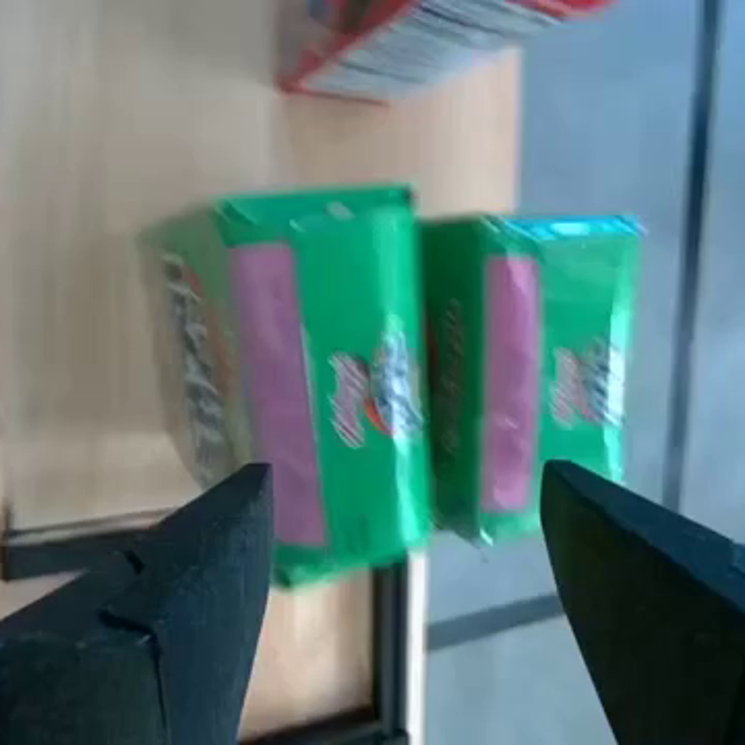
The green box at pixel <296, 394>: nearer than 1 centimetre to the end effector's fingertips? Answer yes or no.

No

